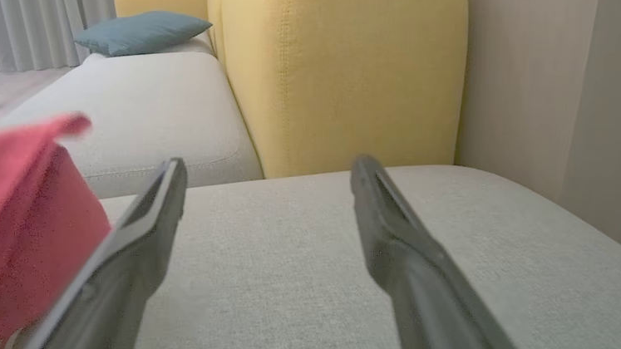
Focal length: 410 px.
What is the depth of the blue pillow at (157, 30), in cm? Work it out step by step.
Actual size ~ 53.9 cm
Edge pixels: (83, 45), (206, 21)
Size in the image = sqrt((206 - 83)**2 + (45 - 21)**2) = 125 px
Depth = focal length * actual size / size in the image = 410 * 53.9 / 125 = 176.8 cm
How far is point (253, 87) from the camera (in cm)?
72.9
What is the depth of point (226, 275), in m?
0.321
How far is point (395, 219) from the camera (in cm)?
8.6
